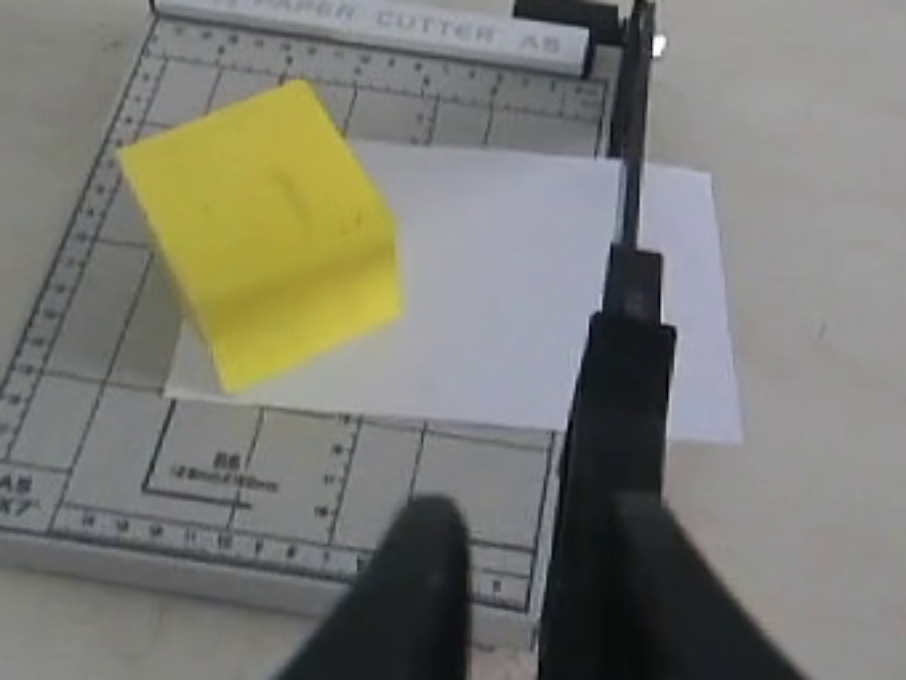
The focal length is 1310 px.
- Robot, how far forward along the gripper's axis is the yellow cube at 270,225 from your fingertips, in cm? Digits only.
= 25.3
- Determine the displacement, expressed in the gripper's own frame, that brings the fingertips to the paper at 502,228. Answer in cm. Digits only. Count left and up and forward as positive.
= (0.9, -8.2, 32.1)
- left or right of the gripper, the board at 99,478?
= left
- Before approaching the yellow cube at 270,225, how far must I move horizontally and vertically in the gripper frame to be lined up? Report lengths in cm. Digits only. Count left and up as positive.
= (7.4, -5.6)
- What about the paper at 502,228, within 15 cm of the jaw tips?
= no
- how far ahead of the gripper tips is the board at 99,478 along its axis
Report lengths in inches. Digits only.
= 9.6
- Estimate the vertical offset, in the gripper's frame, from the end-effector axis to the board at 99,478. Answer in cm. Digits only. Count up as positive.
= -13.3
